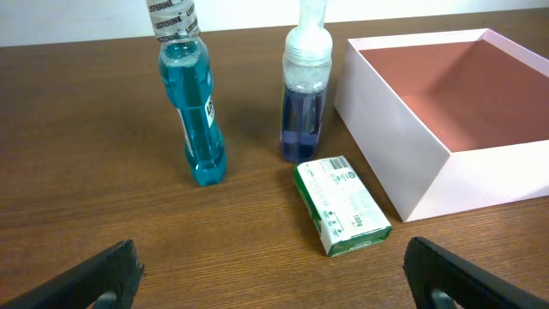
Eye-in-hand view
The real-world length of the soap box near (353,226) comes to approximately 89 mm.
The breadth of the soap box near (353,226) is about 56 mm.
The direct distance between the plastic bottle near (307,52) and the blue mouthwash bottle near (184,59) works out to 101 mm.
In this image, the depth of the blue mouthwash bottle near (184,59) is roughly 194 mm.
In camera coordinates, the soap box near (353,226) has a depth of 227 mm.
Measured from the camera, the plastic bottle near (307,52) is 233 mm away.
